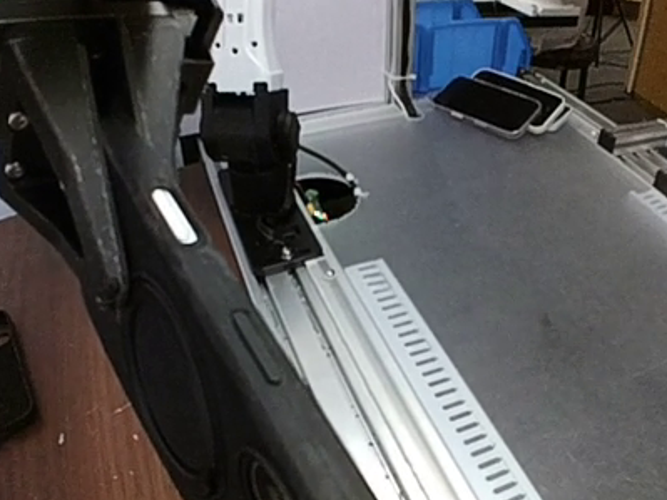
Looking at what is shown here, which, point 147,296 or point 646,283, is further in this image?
point 646,283

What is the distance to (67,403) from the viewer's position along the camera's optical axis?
1.358ft

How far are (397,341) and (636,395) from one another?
200 millimetres

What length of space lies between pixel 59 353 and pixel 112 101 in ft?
1.249

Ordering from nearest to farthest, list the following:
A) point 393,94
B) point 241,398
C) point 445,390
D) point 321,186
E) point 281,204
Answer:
1. point 241,398
2. point 445,390
3. point 281,204
4. point 321,186
5. point 393,94

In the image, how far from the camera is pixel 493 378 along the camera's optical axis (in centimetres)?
41.4

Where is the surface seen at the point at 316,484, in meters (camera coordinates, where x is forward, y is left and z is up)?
(0.088, 0.003, -0.039)

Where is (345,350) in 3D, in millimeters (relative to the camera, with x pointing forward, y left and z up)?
(447, -9, -80)

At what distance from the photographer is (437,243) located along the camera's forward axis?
0.548m

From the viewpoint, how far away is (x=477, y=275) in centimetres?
50.7

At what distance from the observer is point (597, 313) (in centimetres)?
46.1

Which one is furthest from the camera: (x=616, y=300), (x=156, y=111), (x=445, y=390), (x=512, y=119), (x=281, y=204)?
(x=512, y=119)

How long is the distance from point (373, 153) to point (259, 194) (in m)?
0.196

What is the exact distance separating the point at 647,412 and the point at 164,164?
1.308ft

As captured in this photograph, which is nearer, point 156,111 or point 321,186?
point 156,111

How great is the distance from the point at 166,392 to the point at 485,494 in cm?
28.3

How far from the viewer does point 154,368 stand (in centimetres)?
13.3

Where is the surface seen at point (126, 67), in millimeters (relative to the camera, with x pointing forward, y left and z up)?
(148, 59, 52)

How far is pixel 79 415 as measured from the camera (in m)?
0.405

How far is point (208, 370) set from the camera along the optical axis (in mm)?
108

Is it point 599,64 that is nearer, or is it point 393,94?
point 393,94

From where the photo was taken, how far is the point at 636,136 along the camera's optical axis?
2.240 ft

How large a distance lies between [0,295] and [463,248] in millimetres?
480
